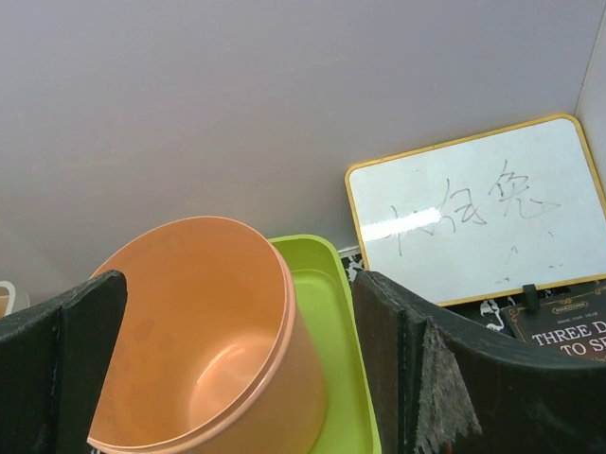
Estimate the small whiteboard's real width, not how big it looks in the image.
approximately 20.8 cm
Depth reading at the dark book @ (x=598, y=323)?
approximately 47.0 cm
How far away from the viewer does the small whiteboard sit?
approximately 53.0 cm
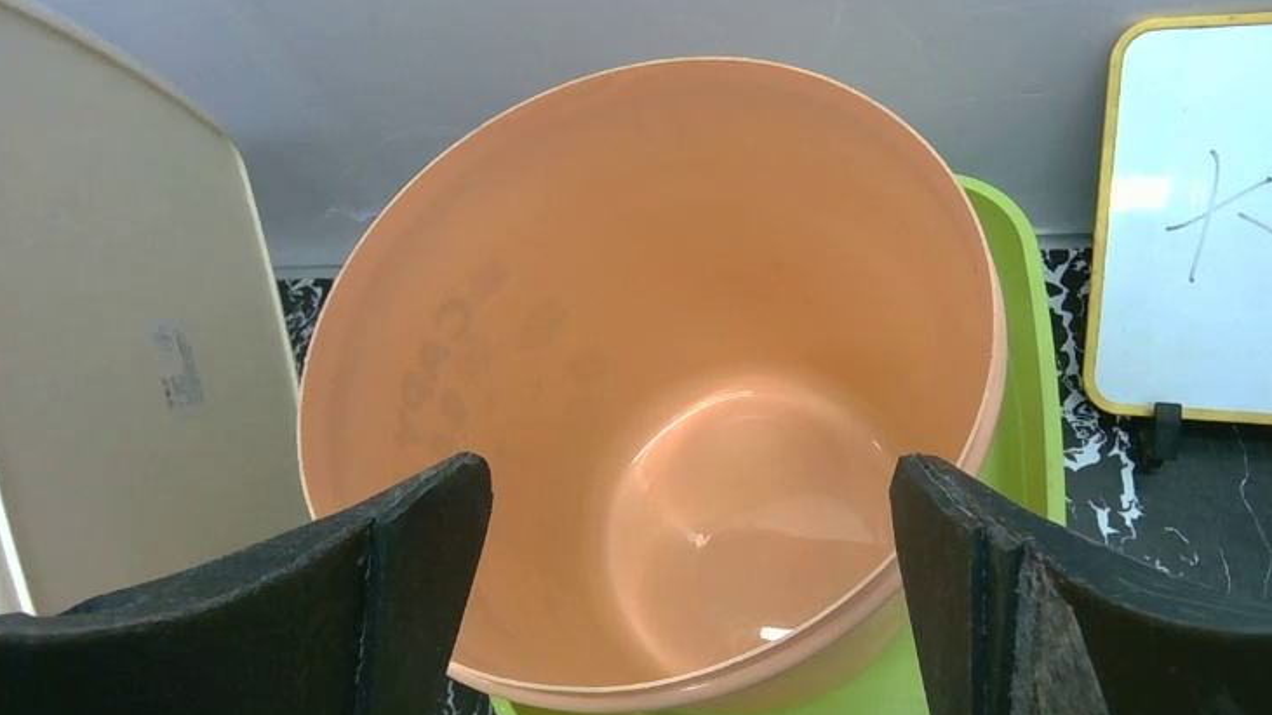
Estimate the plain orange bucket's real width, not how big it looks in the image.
approximately 22.7 cm
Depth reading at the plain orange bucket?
approximately 41.7 cm
